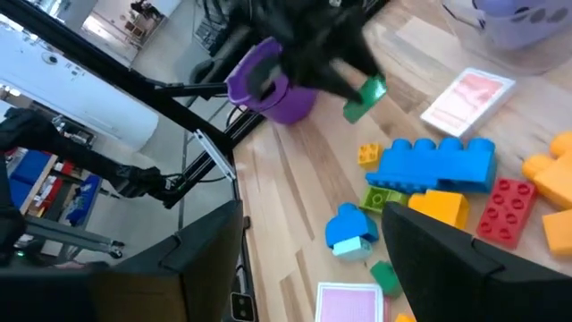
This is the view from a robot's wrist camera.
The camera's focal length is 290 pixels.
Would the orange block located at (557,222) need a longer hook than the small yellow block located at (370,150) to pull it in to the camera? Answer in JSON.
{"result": "no"}

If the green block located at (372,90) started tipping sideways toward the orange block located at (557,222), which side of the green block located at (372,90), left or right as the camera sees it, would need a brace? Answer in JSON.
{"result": "right"}

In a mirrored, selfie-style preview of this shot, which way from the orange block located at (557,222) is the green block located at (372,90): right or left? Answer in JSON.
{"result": "right"}

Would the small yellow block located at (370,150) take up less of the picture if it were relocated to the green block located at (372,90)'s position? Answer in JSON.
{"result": "no"}

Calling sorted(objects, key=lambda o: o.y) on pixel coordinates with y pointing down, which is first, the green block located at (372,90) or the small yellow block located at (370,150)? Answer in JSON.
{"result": "the green block"}

